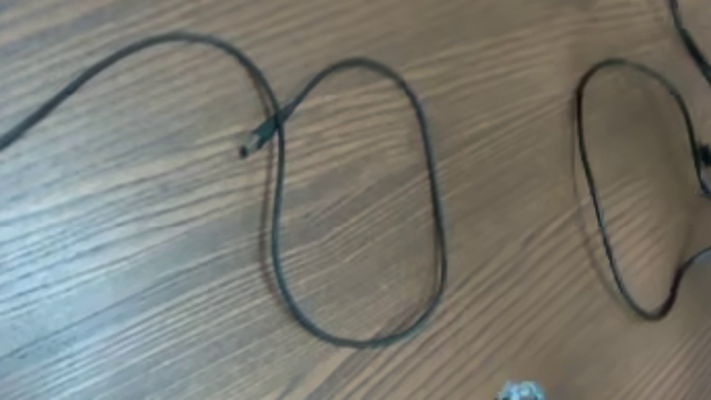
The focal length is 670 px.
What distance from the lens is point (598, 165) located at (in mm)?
612

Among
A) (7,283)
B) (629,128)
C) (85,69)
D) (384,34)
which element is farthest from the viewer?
(629,128)

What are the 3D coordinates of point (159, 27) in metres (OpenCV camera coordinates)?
(-0.129, -0.114, 0.440)

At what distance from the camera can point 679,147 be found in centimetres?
67.9

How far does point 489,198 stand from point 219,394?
263 millimetres

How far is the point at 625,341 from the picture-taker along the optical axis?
56.9 centimetres

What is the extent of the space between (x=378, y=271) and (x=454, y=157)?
0.395 ft

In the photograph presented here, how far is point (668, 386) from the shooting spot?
58.0cm

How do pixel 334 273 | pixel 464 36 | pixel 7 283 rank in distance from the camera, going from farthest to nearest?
pixel 464 36
pixel 334 273
pixel 7 283

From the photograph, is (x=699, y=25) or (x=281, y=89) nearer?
(x=281, y=89)

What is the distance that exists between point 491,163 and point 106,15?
1.018 feet

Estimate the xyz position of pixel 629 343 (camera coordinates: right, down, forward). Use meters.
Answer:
(0.232, 0.122, 0.571)

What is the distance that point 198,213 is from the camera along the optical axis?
418 mm

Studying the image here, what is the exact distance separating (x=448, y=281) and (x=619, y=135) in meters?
0.260

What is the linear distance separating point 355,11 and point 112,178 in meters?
0.235

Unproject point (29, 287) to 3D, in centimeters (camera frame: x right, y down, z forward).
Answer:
(-17.8, 4.8, 36.0)

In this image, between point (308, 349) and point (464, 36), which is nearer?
point (308, 349)

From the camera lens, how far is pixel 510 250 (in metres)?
0.534

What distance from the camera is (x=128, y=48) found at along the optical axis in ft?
1.395

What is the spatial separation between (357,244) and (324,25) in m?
0.168

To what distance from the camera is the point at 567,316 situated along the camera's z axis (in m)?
0.545

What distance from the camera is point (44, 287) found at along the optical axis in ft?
1.193

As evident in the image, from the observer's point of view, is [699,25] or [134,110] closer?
[134,110]
